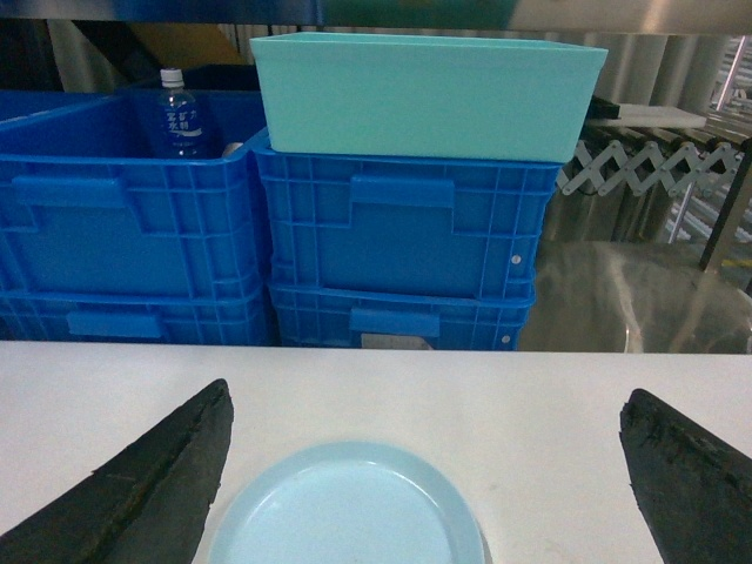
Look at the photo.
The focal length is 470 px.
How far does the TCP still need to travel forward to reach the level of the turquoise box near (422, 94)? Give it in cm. Approx. 38.7 cm
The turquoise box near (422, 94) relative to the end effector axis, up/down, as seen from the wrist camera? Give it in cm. 1.2 cm up
